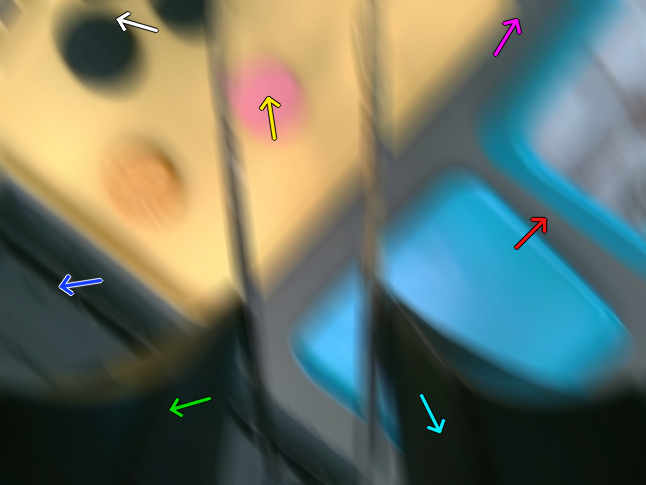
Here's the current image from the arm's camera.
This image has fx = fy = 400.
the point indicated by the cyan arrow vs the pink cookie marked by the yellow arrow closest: the point indicated by the cyan arrow
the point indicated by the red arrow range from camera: 27.8 centimetres
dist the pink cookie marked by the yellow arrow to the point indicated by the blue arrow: 20.6 centimetres
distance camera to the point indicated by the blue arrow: 29.1 centimetres
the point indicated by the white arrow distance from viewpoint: 23.3 centimetres
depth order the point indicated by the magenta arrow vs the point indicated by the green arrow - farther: the point indicated by the magenta arrow
